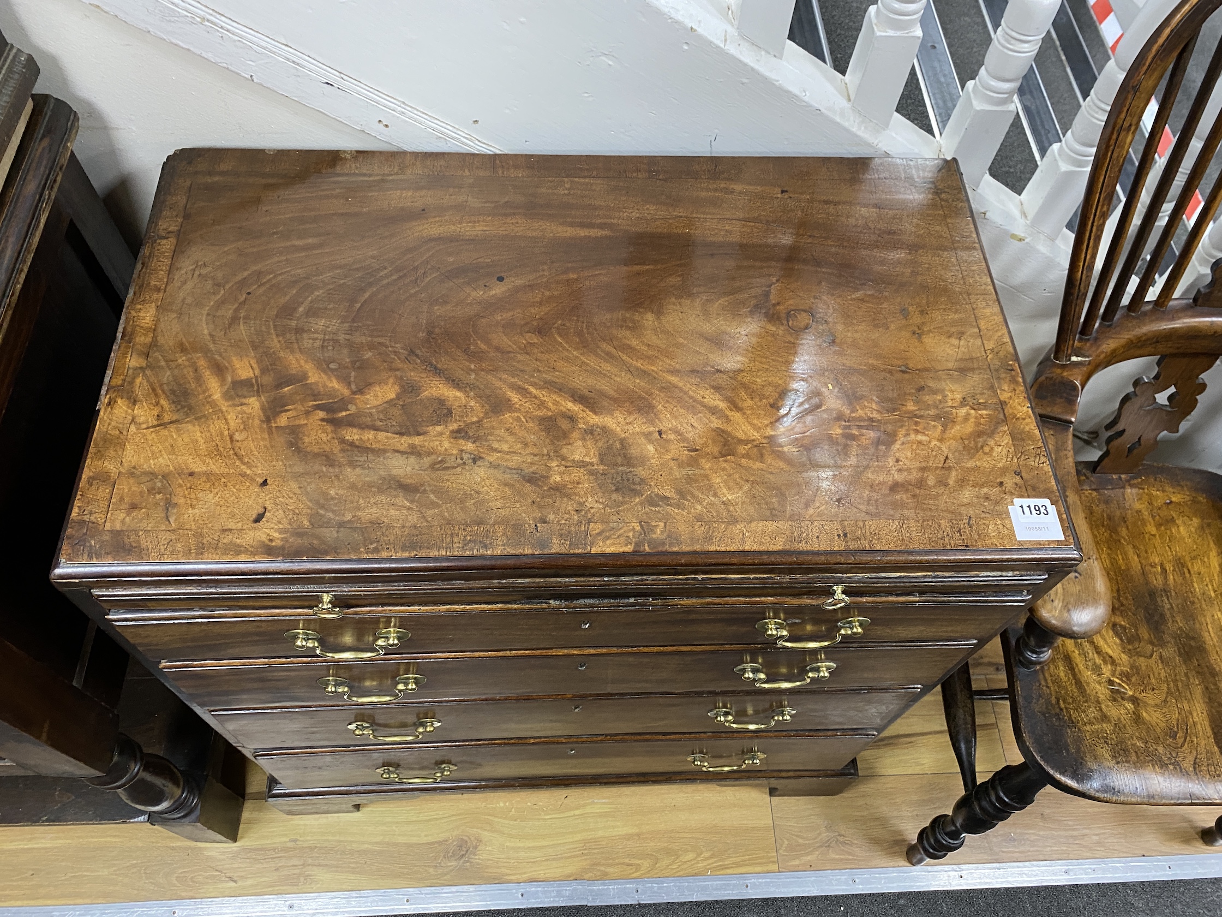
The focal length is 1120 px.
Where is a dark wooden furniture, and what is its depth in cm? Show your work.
Location: (560, 466)
Endpoints: (83, 474), (1044, 459)
Size in the image = sqrt((1044 - 83)^2 + (474 - 459)^2) = 961 px
Real size: about 87.2 cm
Depth = focal length * real size / size in the image = 1120 * 87.2 / 961 = 101.6 cm
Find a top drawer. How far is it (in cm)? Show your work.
Location: (563, 626)
Endpoints: (124, 633), (1025, 604)
Size in the image = sqrt((1025 - 124)^2 + (633 - 604)^2) = 901 px
Real size: about 81.0 cm
Depth = focal length * real size / size in the image = 1120 * 81.0 / 901 = 100.7 cm
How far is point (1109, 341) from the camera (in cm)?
117.2
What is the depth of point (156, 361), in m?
0.983
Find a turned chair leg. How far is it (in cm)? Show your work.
Location: (978, 812)
Endpoints: (908, 859), (1035, 773)
Size in the image = sqrt((1035 - 908)^2 + (859 - 773)^2) = 153 px
Real size: about 18.2 cm
Depth = focal length * real size / size in the image = 1120 * 18.2 / 153 = 133.2 cm
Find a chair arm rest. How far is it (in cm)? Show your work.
Location: (1090, 576)
Endpoints: (1063, 424), (1080, 637)
Size in the image = sqrt((1080 - 1063)^2 + (637 - 424)^2) = 214 px
Real size: about 19.1 cm
Depth = focal length * real size / size in the image = 1120 * 19.1 / 214 = 100.0 cm
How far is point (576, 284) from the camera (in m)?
1.069
